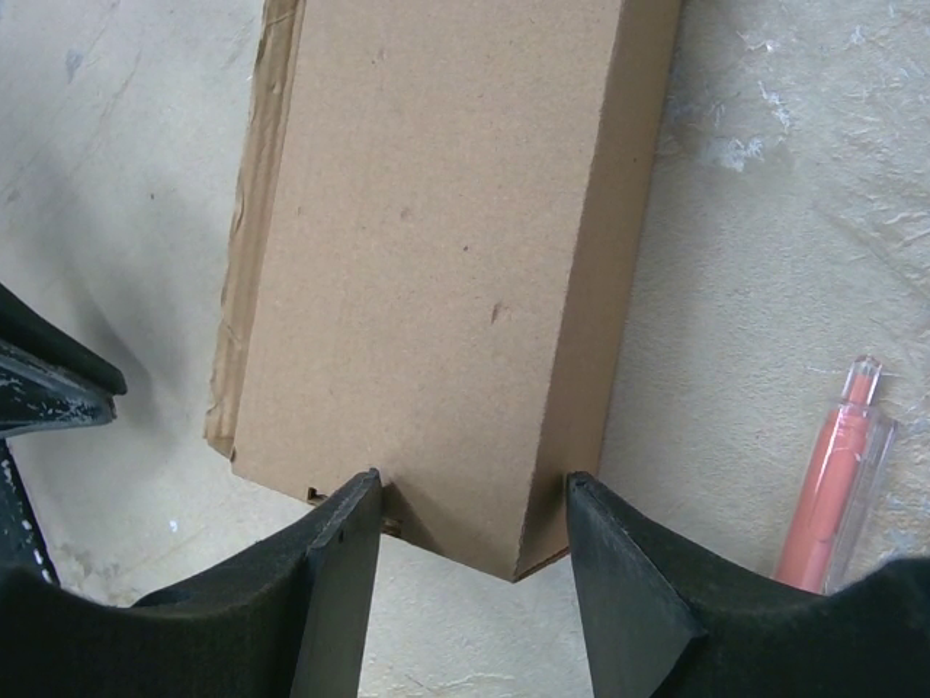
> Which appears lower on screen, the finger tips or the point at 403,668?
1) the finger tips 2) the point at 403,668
2) the point at 403,668
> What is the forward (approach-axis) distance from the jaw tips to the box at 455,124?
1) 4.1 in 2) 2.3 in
2) 2.3 in
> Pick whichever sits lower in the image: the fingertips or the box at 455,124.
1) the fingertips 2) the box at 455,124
1) the fingertips
